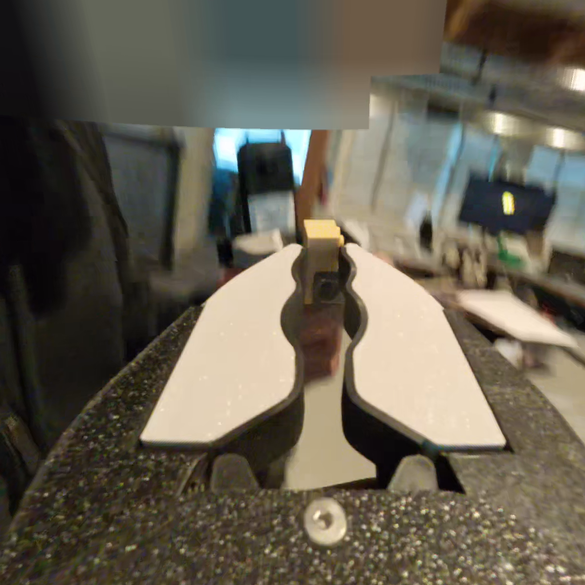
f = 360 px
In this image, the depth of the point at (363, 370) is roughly 3.0 inches.
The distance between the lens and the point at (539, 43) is 154.2 inches.
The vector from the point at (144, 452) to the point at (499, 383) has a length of 2.7 inches.
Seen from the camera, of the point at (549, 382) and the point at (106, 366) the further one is the point at (549, 382).
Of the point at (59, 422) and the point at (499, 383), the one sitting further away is the point at (59, 422).
